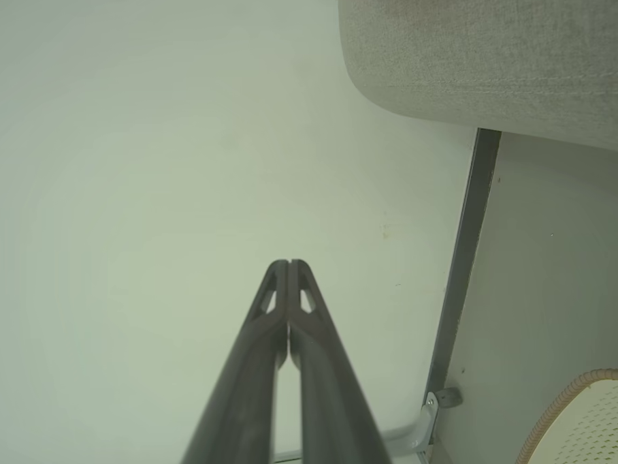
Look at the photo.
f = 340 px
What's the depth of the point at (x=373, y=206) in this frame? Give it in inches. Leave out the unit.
25.9
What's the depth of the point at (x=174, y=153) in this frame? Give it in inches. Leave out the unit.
21.6
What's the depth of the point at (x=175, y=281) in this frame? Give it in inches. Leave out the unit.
25.0
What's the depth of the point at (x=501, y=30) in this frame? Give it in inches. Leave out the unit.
7.1
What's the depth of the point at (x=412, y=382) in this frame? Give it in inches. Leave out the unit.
34.5
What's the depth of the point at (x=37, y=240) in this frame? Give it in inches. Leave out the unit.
21.6
